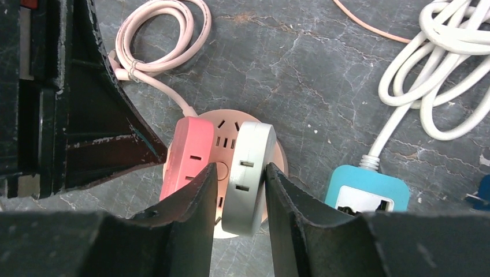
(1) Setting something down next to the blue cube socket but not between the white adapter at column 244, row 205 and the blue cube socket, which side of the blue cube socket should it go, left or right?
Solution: Right
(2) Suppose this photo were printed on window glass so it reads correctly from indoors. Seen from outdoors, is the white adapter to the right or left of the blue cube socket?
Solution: Right
